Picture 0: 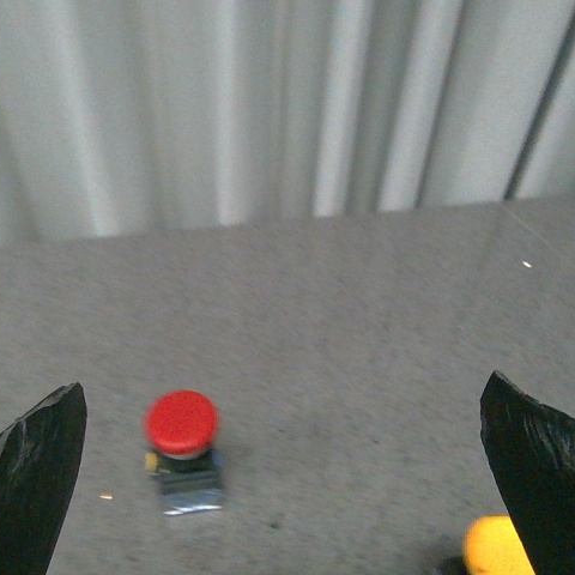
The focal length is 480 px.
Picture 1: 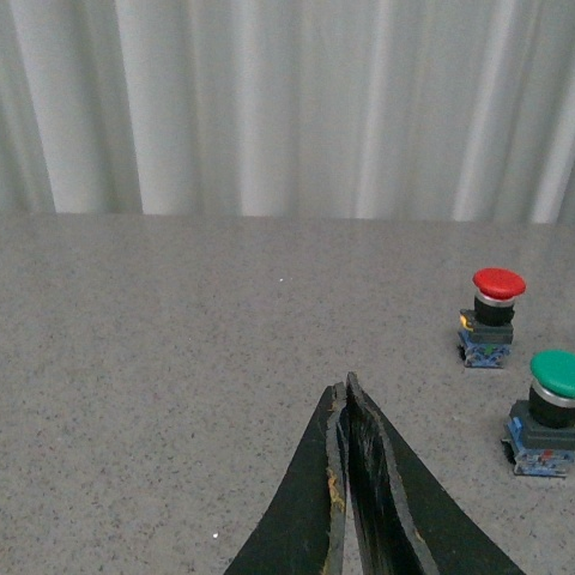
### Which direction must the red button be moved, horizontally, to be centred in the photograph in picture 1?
left

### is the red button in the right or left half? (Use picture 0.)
left

